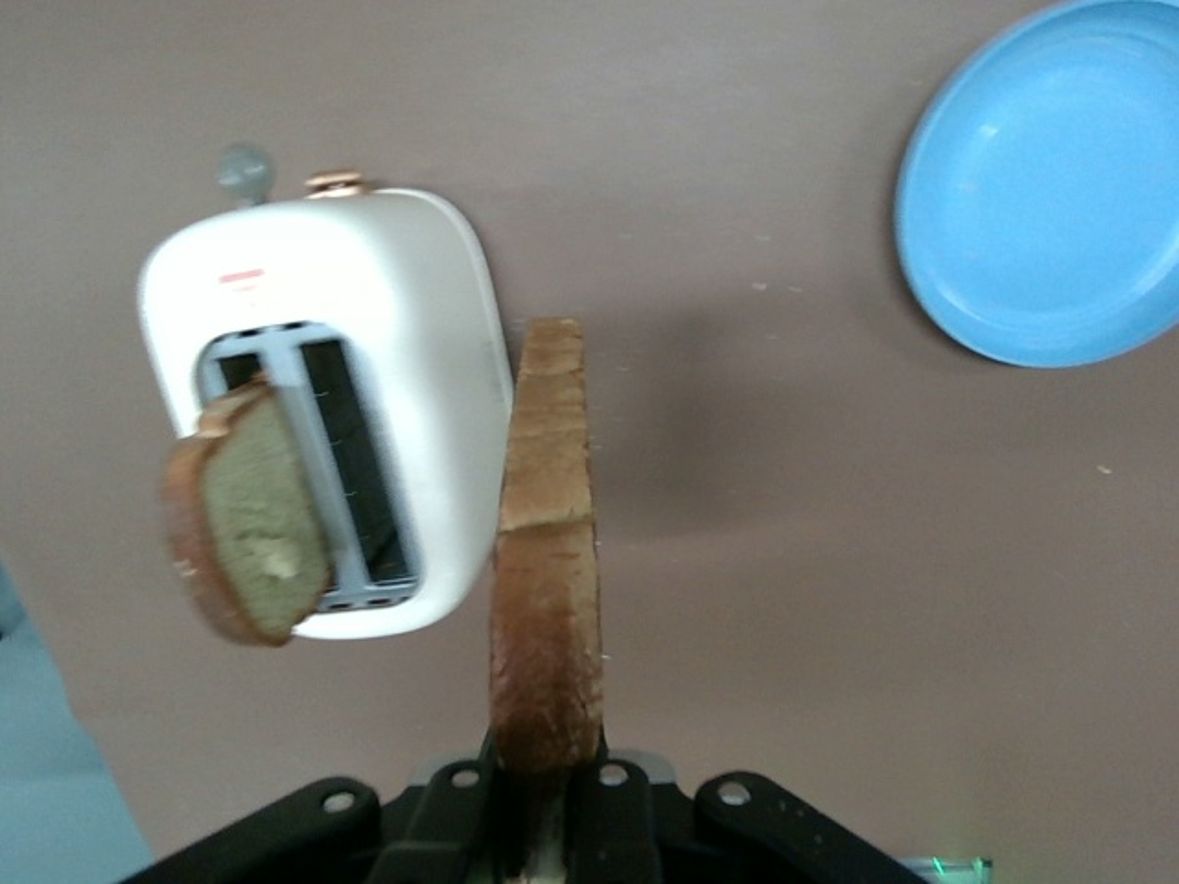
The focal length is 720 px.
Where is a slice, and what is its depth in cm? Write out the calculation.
Location: (251, 553)
Edge pixels: (206, 407), (278, 643)
Size in the image = √((278 − 206)² + (643 − 407)²) = 247 px
True size ≈ 10.7 cm
Distance = focal length × true size / size in the image = 720 × 10.7 / 247 = 31.2 cm
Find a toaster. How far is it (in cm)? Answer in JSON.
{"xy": [354, 295], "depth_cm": 30.8}
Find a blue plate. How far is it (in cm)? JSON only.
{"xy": [1038, 194], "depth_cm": 41.8}
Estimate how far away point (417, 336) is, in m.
0.325
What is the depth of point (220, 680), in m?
0.602
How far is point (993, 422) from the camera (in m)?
0.476
